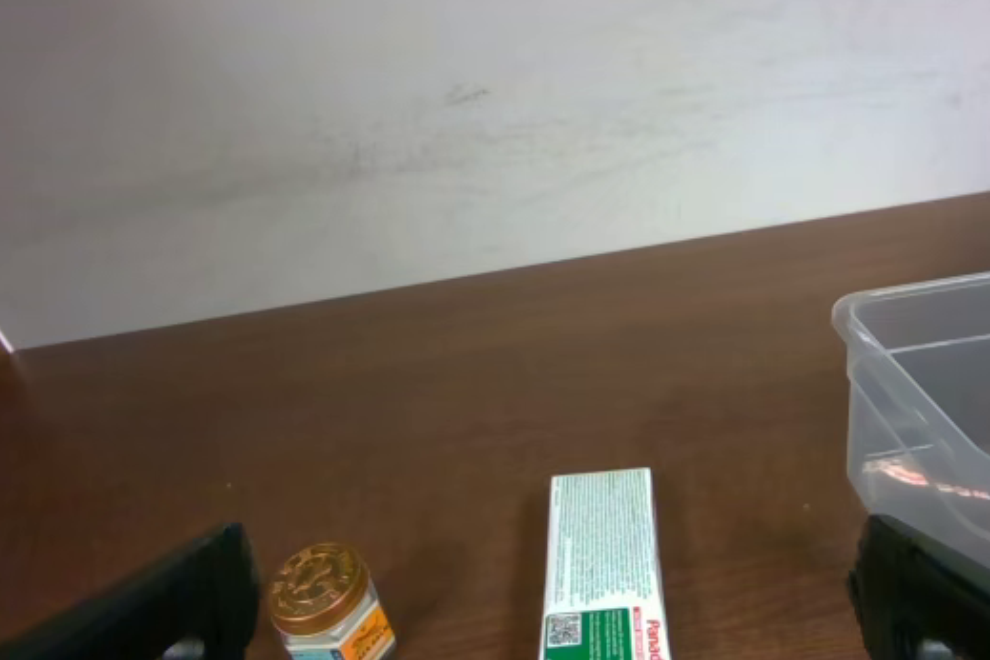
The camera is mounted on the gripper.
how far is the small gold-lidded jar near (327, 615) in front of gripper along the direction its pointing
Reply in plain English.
The small gold-lidded jar near (327, 615) lies ahead of the gripper tips, along the gripper axis, by 9.5 cm.
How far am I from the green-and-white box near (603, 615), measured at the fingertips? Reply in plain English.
The distance separating the green-and-white box near (603, 615) from the fingertips is 16.9 cm.
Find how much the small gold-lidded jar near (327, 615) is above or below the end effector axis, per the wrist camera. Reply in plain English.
Viewed through the wrist-mounted camera, the small gold-lidded jar near (327, 615) is displaced vertically from the gripper's boresight by 13.0 cm down.
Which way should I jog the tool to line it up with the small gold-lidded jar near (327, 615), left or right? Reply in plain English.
With respect to the fingers, the small gold-lidded jar near (327, 615) is located on the left.
